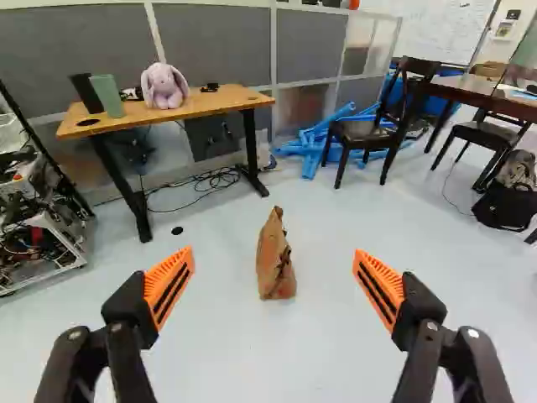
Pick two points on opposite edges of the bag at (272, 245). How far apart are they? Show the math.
Real size ≈ 42.2 cm
Edge pixels: (269, 215), (278, 299)
Apparent size = √((278 - 269)² + (299 - 215)²) = 84 px
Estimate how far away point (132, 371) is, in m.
0.083
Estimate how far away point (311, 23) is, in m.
1.685
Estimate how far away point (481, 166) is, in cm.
207.5
